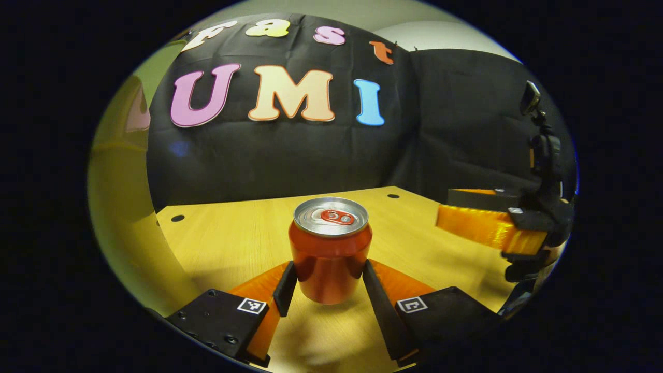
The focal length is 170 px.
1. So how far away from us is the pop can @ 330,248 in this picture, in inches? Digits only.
3.4
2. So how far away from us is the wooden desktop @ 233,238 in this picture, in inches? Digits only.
11.6
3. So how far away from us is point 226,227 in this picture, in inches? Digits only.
13.1
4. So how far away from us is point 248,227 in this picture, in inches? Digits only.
13.9
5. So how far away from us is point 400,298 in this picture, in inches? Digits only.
2.8
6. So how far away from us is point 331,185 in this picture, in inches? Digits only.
27.5
